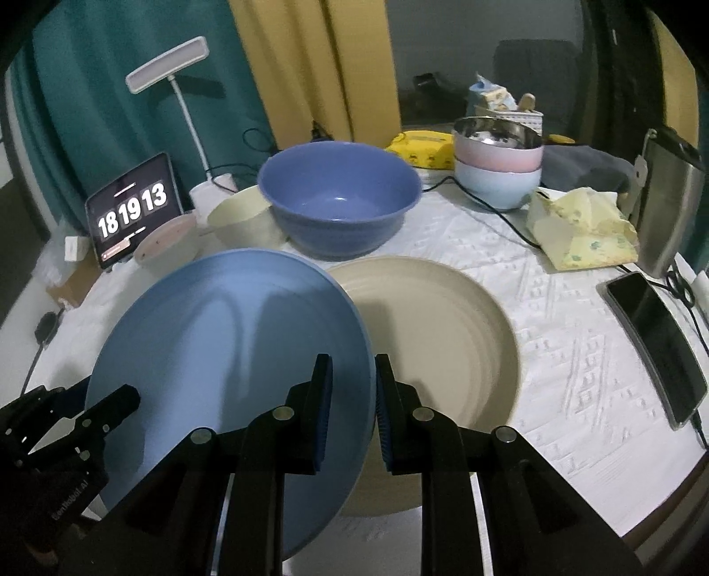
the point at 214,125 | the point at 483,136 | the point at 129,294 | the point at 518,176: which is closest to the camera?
the point at 518,176

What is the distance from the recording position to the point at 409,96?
57.4 cm

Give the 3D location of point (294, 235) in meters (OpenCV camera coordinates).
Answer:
(-0.056, -0.053, 0.261)

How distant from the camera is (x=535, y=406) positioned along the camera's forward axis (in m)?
0.142

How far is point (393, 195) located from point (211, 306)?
22.7cm

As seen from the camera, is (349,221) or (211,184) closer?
(349,221)

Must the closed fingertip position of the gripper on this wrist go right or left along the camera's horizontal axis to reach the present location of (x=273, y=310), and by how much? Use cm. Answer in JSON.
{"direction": "left", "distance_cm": 4.9}

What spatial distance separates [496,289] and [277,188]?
0.241 m

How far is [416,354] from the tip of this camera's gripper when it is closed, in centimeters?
7.7

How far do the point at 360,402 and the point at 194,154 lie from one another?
54.5cm

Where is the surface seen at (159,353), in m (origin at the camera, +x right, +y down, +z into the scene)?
(-0.135, 0.045, 0.154)

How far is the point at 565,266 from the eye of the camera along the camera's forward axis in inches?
7.73

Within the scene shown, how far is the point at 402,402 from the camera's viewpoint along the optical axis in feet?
0.282

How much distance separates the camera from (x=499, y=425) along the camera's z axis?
11.5 centimetres

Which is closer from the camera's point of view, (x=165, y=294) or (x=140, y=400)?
(x=140, y=400)

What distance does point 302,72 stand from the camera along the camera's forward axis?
14.08 inches

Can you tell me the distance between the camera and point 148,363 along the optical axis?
0.148 metres

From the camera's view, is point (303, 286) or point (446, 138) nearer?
point (303, 286)

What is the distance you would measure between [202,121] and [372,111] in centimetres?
32.7

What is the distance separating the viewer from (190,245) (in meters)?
0.343

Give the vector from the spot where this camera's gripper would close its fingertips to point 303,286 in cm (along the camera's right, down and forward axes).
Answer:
(-2.9, -3.8, 3.0)

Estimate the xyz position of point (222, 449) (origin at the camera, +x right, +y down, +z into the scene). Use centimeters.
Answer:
(-3.7, 4.7, 6.3)

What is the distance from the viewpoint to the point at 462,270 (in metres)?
0.251

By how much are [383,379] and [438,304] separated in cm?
12.8

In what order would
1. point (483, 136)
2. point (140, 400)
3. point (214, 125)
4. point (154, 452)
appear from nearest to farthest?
point (154, 452), point (140, 400), point (483, 136), point (214, 125)

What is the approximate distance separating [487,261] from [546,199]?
9.4 centimetres

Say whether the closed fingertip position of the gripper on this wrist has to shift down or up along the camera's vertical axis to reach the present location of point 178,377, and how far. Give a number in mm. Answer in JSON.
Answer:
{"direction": "down", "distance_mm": 21}
